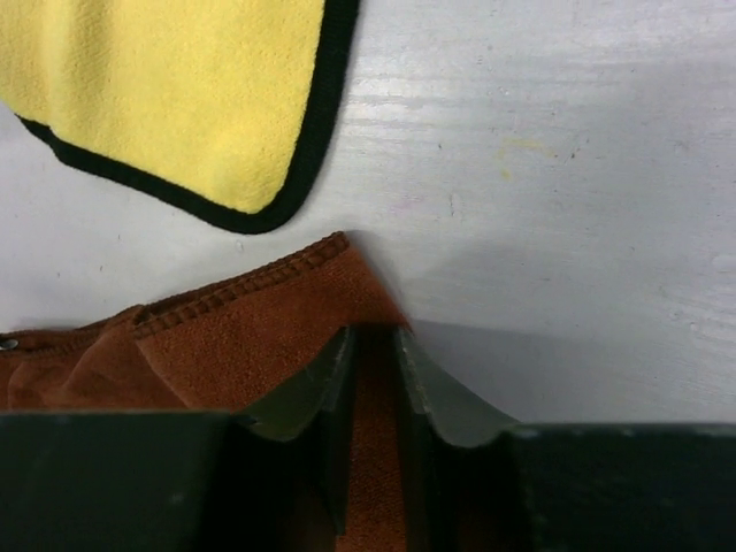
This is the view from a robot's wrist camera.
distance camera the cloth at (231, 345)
About 6 inches.
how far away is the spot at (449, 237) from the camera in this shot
About 5 inches.
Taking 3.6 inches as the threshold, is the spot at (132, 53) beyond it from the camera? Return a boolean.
True
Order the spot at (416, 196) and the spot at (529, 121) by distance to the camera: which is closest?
The spot at (529, 121).
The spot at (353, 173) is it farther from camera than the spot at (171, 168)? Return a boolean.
False
